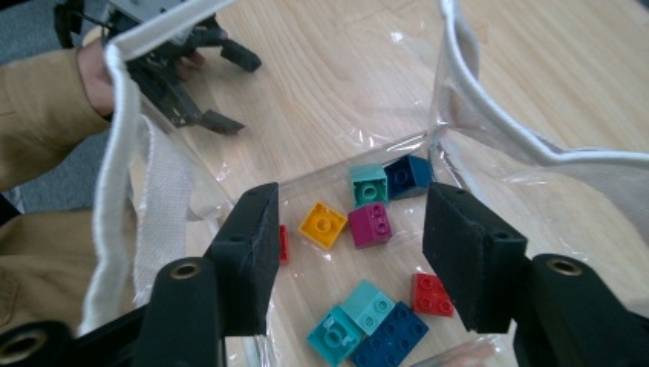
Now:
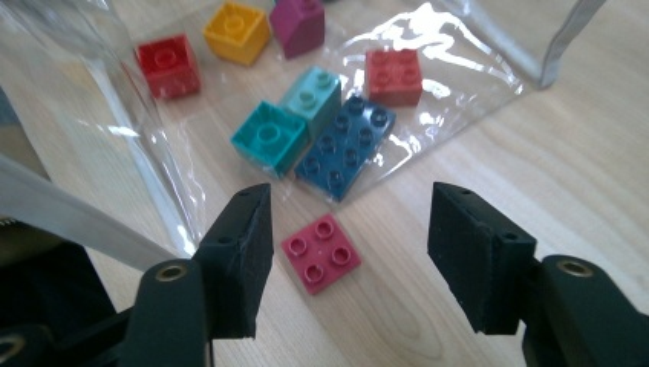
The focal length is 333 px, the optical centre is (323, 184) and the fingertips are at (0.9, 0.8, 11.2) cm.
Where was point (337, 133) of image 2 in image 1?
[384, 337]
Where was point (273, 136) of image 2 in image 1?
[336, 341]
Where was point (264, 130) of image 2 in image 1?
[330, 334]
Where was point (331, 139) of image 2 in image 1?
[379, 342]
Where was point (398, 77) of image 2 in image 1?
[437, 306]
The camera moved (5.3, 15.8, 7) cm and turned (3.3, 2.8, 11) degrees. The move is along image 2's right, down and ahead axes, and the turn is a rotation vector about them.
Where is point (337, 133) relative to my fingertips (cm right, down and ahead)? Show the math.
In image 1: (384, 337)
Lens distortion: small
Corrected for the turn = (384, 337) rotated by (-3.3, -2.8, -11) degrees = (399, 346)
Disparity in y = 346 - 133 = 213 px
Pixels from centre = 346 - 184 = 162 px
Depth = (focal length * move down - pixels from centre * move ahead) / disparity = (333 * 15.8 - 162 * 7) / 213 = (5261.4 - 1134) / 213 = 4127.4 / 213 = 19.4 cm
Right of the camera = (x - centre x) * depth / focal length = (337 - 323) * 19.4 / 333 = 0.8 cm
Down from the camera = (y - centre y) * depth / focal length = (133 - 184) * 19.4 / 333 = -3.0 cm
Offset = (right, down, depth) - fingertips = (0.8, -3.0, 19.4) - (0.9, 0.8, 11.2) = (-0.1, -3.8, 8.2) cm
Would closing now pinch that exact spot? no
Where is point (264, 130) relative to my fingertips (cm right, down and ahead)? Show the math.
In image 1: (330, 334)
Lens distortion: small
Corrected for the turn = (330, 334) rotated by (-3.3, -2.8, -11) degrees = (345, 355)
Disparity in y = 355 - 130 = 225 px
Pixels from centre = 355 - 184 = 171 px
Depth = (focal length * move down - pixels from centre * move ahead) / disparity = (333 * 15.8 - 171 * 7) / 225 = (5261.4 - 1197) / 225 = 4064.4 / 225 = 18.1 cm
Right of the camera = (x - centre x) * depth / focal length = (264 - 323) * 18.1 / 333 = -3.2 cm
Down from the camera = (y - centre y) * depth / focal length = (130 - 184) * 18.1 / 333 = -2.9 cm
Offset = (right, down, depth) - fingertips = (-3.2, -2.9, 18.1) - (0.9, 0.8, 11.2) = (-4.1, -3.7, 6.9) cm
Would closing now pinch that exact spot? no
